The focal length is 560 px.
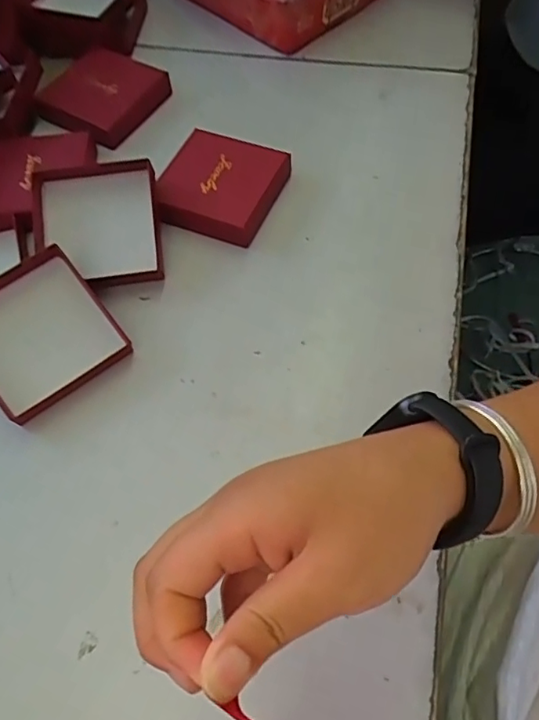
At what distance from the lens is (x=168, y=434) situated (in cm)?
37.3

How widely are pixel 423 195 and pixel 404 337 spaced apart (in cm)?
14.3

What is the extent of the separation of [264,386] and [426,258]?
0.165m

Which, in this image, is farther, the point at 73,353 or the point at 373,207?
the point at 373,207

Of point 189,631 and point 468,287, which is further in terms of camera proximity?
point 468,287

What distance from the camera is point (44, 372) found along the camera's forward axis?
388mm

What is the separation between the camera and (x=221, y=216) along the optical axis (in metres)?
0.429

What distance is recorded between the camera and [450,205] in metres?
0.464

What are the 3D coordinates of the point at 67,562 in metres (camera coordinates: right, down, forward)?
(-0.120, 0.120, 0.333)

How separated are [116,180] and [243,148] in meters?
0.108

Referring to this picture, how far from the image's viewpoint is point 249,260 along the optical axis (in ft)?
1.431

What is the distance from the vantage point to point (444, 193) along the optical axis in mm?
469

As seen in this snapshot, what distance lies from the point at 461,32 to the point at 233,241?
1.080 feet

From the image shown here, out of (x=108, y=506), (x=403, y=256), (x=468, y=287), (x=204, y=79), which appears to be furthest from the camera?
(x=468, y=287)

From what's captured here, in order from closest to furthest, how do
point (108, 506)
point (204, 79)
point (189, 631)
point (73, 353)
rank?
point (189, 631)
point (108, 506)
point (73, 353)
point (204, 79)

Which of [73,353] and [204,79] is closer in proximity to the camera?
[73,353]

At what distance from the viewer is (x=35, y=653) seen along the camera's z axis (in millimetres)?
309

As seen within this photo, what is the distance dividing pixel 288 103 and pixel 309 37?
0.082 metres

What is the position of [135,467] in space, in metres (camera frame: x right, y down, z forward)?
(-0.086, 0.069, 0.363)

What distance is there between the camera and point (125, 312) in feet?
1.363

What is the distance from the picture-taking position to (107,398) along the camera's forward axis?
38.5 centimetres

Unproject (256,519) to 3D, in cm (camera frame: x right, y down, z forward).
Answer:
(-0.4, 5.2, 18.4)
